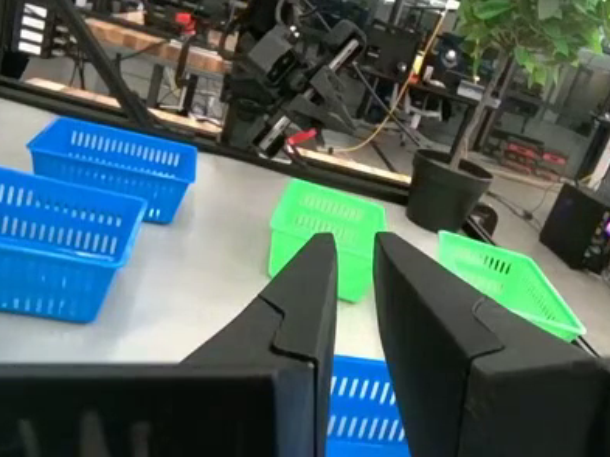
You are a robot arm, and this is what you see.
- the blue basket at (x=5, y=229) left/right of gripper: Left.
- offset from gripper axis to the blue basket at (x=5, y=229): Left: 10.4 in and down: 5.0 in.
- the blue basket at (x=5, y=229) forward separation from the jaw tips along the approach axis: 10.5 in.
